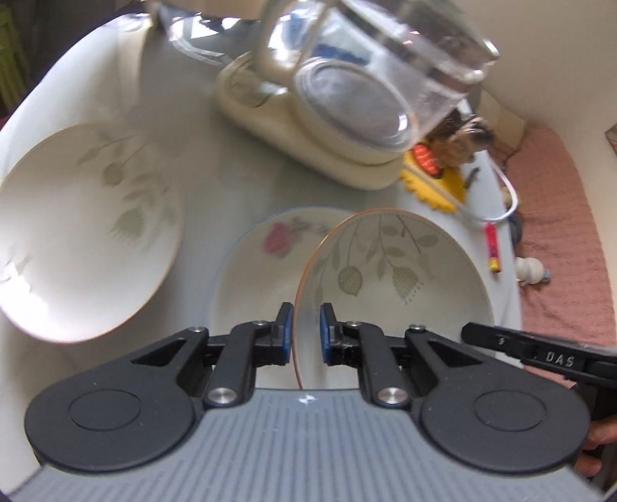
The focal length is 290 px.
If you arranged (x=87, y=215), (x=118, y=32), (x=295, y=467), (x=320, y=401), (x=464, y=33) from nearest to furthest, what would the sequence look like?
(x=295, y=467), (x=320, y=401), (x=464, y=33), (x=87, y=215), (x=118, y=32)

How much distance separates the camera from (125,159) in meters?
0.220

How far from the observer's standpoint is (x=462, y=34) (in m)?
0.156

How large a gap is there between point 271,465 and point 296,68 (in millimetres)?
303

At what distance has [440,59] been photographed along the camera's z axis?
6.79 inches

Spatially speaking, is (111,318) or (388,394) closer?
(388,394)

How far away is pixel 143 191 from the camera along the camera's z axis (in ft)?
0.743

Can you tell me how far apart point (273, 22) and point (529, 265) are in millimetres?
1374

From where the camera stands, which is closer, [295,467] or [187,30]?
[295,467]

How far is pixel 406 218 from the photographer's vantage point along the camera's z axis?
8.25 inches

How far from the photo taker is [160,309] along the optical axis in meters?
0.202

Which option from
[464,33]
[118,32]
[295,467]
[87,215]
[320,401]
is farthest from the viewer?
[118,32]

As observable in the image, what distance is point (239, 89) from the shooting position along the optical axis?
26.9cm

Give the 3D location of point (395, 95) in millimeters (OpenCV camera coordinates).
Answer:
(77, -133, 230)

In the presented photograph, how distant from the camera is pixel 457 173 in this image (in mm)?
433

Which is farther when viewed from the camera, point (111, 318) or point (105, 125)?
point (105, 125)

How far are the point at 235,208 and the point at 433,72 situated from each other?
0.672ft

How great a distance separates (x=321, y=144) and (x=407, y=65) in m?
0.121

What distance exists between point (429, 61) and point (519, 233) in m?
1.256

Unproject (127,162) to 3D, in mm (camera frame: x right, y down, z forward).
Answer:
(-164, -74, 221)

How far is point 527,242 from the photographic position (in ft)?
3.938

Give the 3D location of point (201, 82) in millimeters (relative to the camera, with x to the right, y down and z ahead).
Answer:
(-131, -196, 300)

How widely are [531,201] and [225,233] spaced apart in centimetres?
166.3
